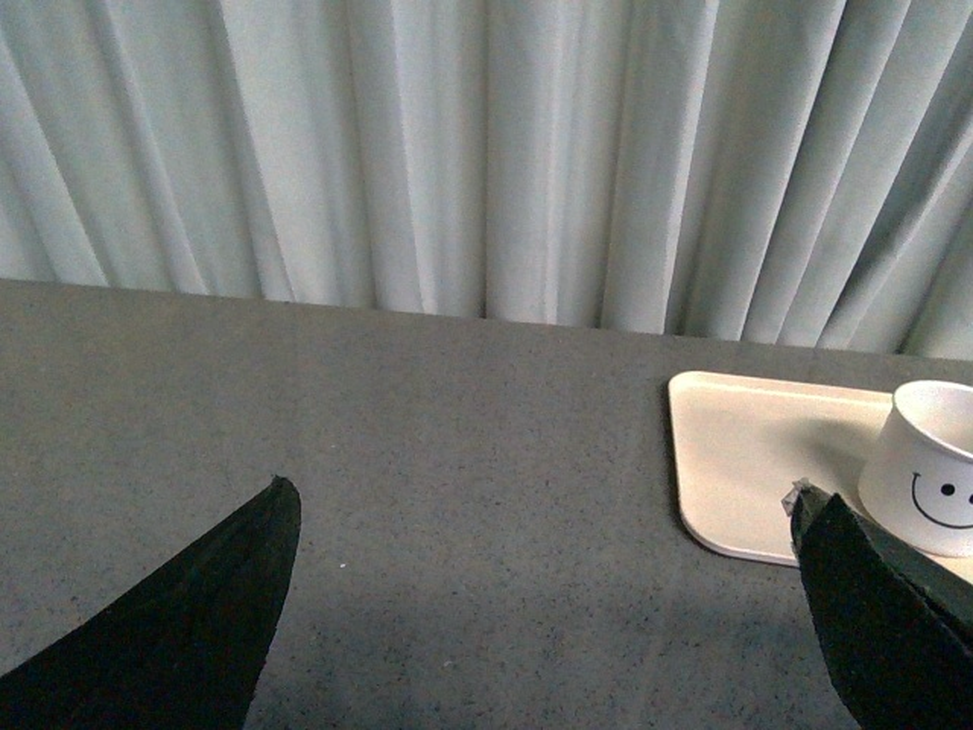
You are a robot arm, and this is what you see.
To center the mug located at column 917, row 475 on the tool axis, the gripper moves 25.5 cm right and 16.7 cm down.
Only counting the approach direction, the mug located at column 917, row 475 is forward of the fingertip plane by 20.9 cm.
